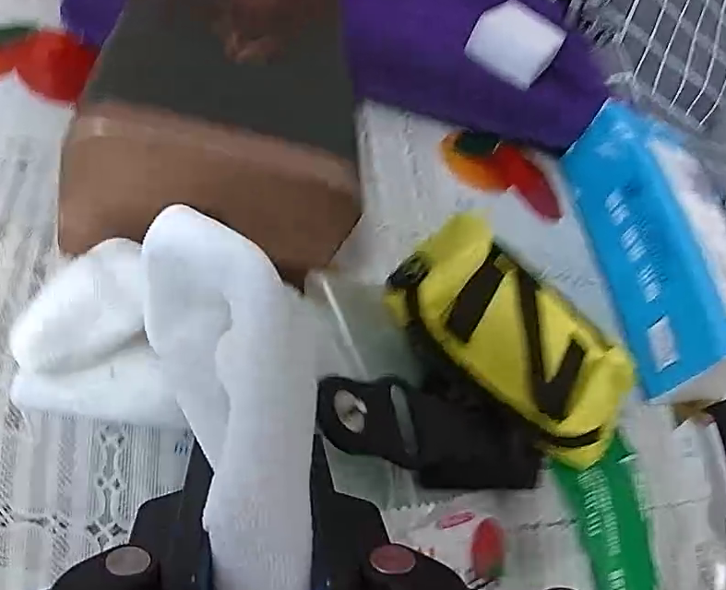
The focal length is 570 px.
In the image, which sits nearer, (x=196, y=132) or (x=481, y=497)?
(x=196, y=132)

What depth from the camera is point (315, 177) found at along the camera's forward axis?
0.140 metres

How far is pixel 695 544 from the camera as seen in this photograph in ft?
0.755

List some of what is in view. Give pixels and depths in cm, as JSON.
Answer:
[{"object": "fluffy white sock", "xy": [253, 406], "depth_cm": 9.7}]

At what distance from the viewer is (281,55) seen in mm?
159

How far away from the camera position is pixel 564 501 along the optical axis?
20.1cm

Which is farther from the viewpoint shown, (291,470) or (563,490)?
(563,490)

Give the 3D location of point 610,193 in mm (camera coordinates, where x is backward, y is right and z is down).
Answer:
(-290, 139, -56)

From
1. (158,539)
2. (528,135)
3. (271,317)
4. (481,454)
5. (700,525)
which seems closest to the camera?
(158,539)

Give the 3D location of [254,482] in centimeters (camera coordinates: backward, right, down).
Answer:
(-8.9, -1.7, 3.1)

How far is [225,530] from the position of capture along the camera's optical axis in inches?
3.29

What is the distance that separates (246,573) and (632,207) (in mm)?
267

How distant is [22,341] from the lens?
0.131m

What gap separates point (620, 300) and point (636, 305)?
0.48 inches

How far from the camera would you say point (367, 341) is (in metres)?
0.183

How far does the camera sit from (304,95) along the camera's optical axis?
153mm

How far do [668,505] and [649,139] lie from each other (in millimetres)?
192

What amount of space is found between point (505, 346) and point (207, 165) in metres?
0.114
